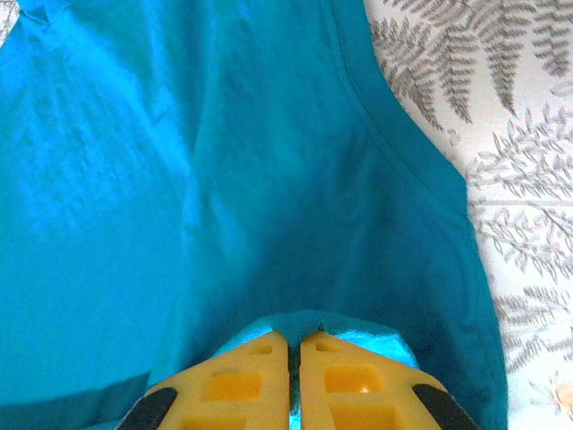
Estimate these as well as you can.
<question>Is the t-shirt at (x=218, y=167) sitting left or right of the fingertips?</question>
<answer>Left</answer>
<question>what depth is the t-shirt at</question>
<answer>21 cm</answer>
